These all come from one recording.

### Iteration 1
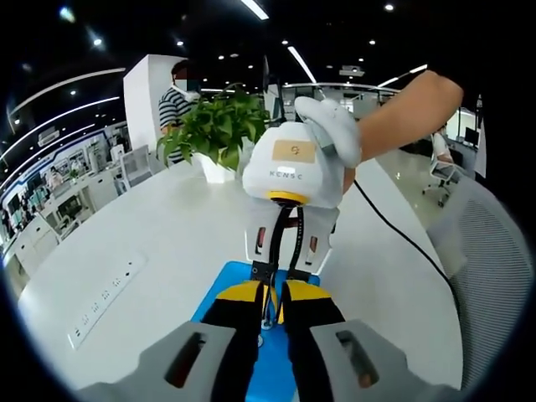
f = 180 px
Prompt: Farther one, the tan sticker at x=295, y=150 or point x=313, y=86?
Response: point x=313, y=86

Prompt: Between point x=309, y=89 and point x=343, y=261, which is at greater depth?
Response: point x=309, y=89

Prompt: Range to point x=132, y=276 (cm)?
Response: 24.5

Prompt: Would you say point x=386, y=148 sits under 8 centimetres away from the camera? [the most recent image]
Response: No.


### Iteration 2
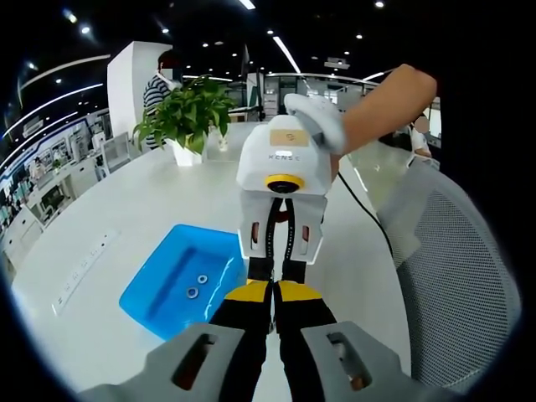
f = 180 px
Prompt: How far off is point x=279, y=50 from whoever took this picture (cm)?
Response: 355.2

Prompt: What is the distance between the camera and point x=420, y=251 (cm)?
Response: 21.6

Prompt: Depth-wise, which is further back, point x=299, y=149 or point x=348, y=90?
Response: point x=348, y=90

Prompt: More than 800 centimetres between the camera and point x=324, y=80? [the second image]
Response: No.


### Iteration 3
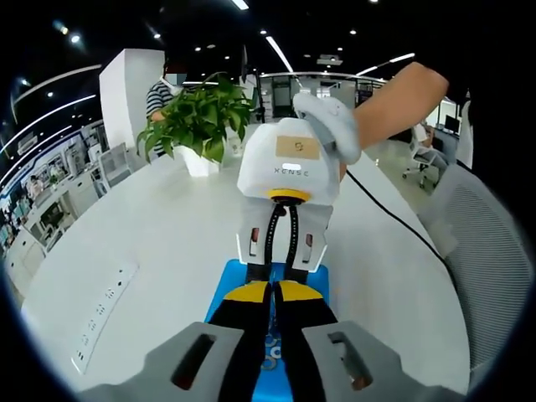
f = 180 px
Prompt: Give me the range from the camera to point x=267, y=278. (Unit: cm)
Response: 15.4

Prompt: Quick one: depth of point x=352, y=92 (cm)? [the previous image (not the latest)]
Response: 475.3


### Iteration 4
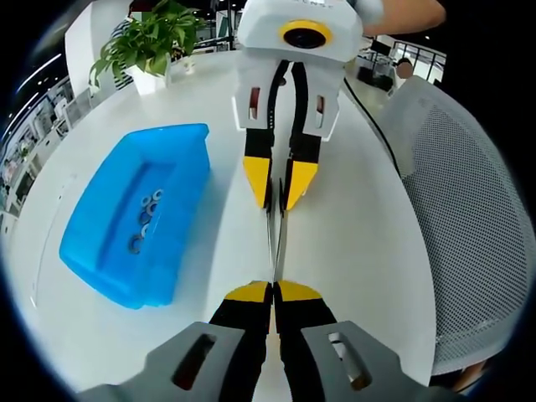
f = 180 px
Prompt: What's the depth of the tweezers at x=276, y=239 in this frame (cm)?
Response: 14.5

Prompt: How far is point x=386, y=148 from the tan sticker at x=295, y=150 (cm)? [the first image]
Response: 15.2

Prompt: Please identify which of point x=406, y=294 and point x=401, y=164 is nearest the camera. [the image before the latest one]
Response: point x=406, y=294

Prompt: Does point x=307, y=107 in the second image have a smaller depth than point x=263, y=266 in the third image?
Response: Yes.

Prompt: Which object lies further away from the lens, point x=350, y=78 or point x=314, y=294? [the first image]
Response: point x=350, y=78

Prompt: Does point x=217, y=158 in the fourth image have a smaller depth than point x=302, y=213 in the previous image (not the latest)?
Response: No.

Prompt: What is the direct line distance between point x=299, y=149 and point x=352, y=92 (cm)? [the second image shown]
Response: 654.7

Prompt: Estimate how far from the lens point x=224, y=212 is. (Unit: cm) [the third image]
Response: 39.0

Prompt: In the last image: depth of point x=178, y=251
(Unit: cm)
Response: 12.4

